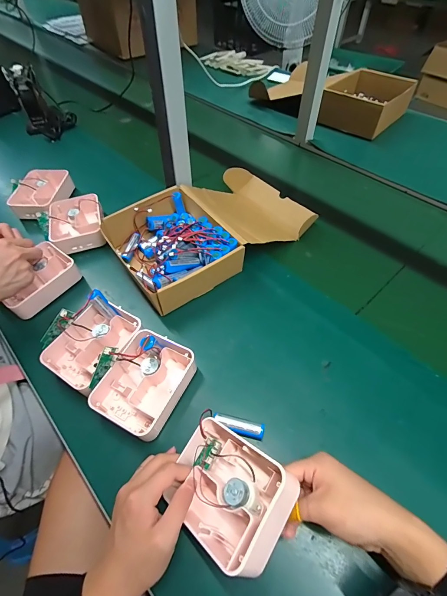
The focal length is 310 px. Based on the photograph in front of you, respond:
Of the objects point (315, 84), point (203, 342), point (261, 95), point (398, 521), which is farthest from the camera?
point (261, 95)

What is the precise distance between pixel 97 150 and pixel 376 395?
98.0cm

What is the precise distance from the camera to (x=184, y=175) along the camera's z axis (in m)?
0.628

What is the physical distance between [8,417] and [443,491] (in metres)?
0.682

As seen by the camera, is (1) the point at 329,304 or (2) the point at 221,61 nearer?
(1) the point at 329,304

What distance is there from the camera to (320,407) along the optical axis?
0.431 meters

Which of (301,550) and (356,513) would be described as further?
(301,550)

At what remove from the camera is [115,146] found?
3.194 feet

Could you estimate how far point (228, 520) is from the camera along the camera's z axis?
32.9 cm

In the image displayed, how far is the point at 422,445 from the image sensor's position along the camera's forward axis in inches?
15.49

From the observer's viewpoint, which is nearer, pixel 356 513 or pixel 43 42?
pixel 356 513

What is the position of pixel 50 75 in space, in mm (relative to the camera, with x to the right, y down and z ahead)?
(-1049, -1351, 1892)

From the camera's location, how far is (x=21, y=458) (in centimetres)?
57.2

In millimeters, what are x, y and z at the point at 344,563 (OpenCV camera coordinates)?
(129, 283, 333)

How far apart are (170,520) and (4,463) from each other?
42.2cm

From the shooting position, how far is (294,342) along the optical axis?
0.489 metres

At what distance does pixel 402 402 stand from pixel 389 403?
0.053ft

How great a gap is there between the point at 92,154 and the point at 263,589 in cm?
105.7

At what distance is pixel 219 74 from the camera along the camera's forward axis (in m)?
1.184

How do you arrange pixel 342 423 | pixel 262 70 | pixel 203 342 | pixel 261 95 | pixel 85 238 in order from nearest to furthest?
pixel 342 423, pixel 203 342, pixel 85 238, pixel 261 95, pixel 262 70

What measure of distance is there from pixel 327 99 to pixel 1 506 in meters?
1.174

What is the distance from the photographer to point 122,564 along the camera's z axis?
0.288 m

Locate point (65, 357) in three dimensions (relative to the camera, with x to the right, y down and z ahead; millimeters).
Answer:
(-246, 92, 486)
